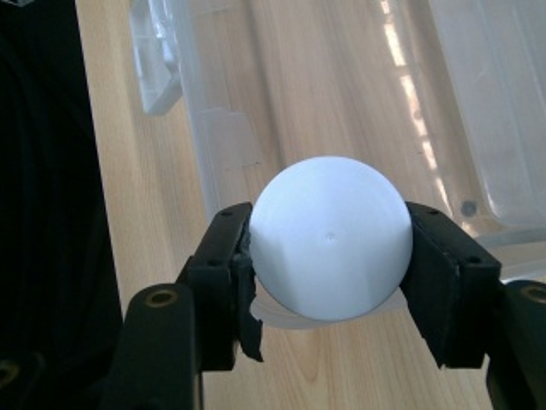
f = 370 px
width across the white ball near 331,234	3.9 cm.
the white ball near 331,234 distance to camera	8.8 cm.
